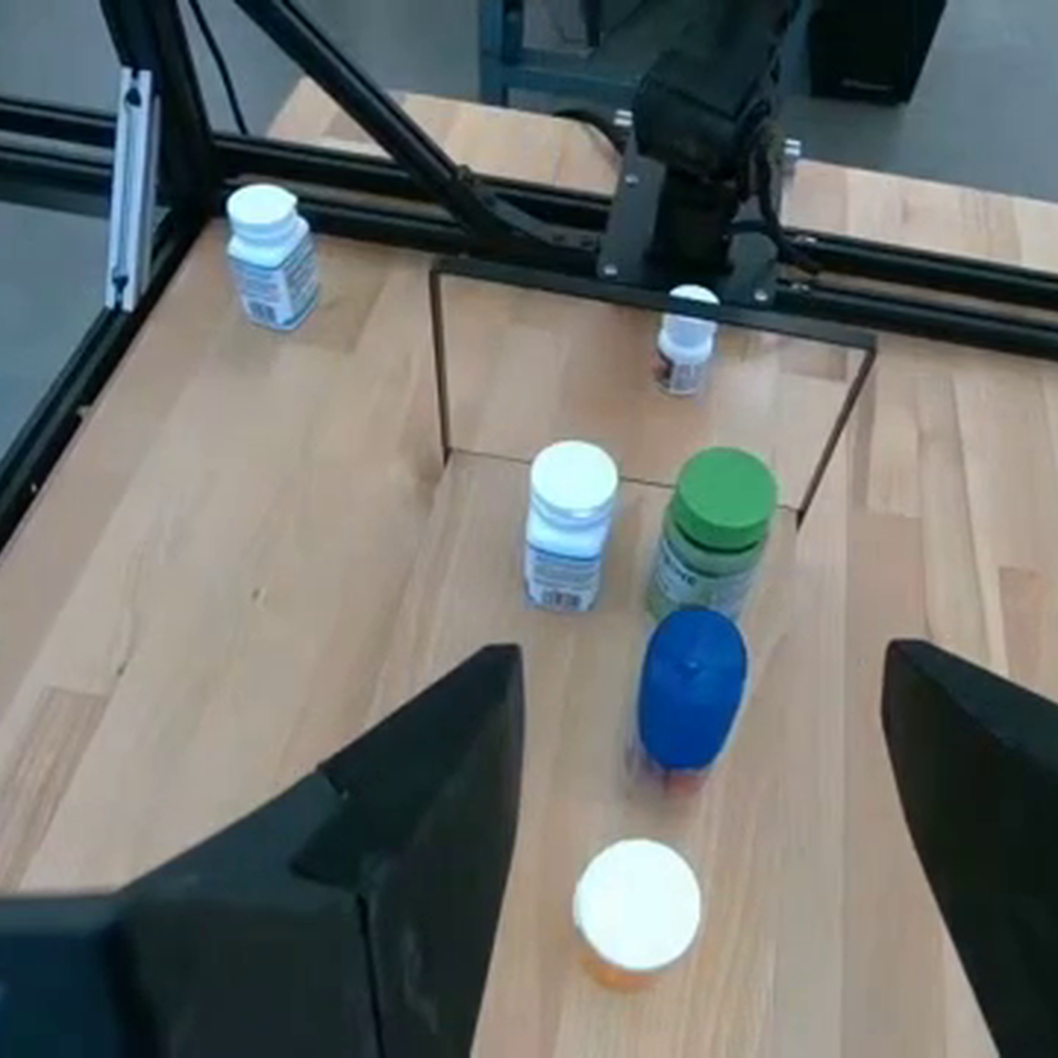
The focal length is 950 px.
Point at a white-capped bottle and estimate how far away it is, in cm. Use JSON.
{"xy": [274, 248], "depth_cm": 59.3}
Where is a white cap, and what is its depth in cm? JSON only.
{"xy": [639, 891], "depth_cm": 34.6}
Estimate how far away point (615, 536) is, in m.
0.52
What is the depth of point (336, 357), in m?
0.63
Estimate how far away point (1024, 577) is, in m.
0.58
